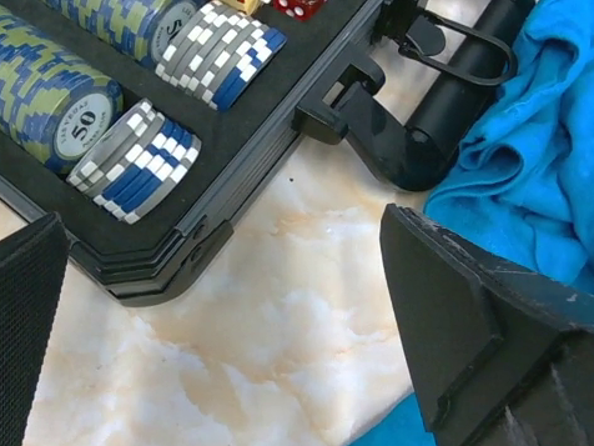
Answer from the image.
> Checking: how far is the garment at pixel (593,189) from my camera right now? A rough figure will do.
about 8 inches
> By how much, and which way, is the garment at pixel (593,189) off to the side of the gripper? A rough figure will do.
5 inches to the right
